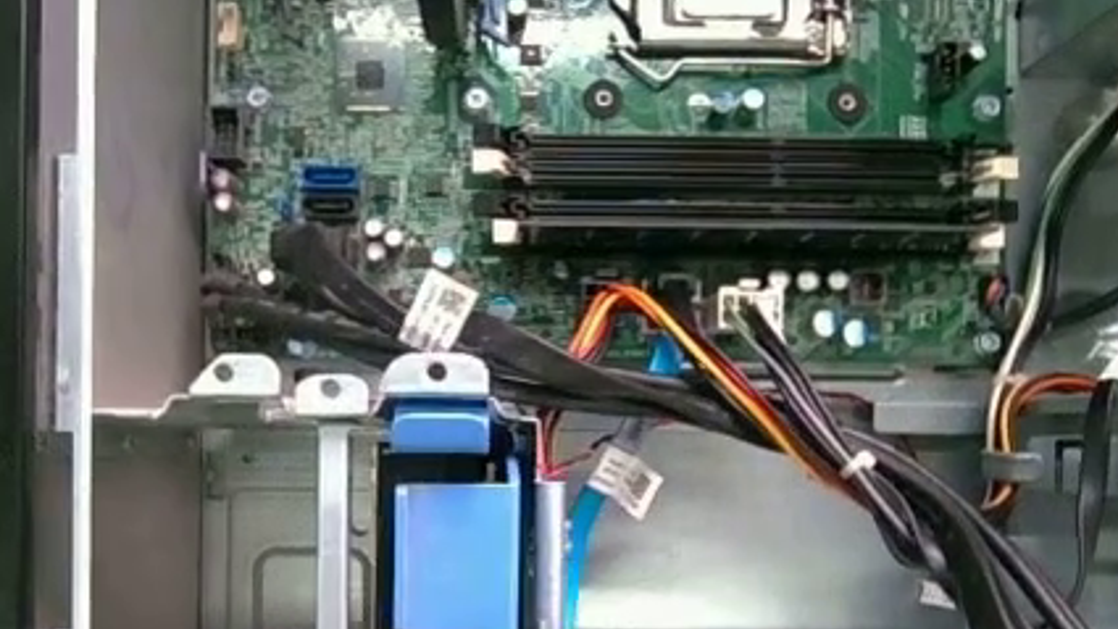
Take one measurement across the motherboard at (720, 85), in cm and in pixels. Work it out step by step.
True size ≈ 24.5 cm
Edge pixels: (211, 85), (1008, 85)
Size in the image = 1008 - 211 = 797 px
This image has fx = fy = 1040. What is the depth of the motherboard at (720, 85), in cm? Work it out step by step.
Distance = focal length * true size / size in the image = 1040 * 24.5 / 797 = 32.0 cm
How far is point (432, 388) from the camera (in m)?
0.175
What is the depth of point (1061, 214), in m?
0.314
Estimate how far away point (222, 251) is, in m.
0.314
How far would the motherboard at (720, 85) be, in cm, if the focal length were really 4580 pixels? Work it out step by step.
Distance = focal length * true size / size in the image = 4580 * 24.5 / 797 = 140.8 cm
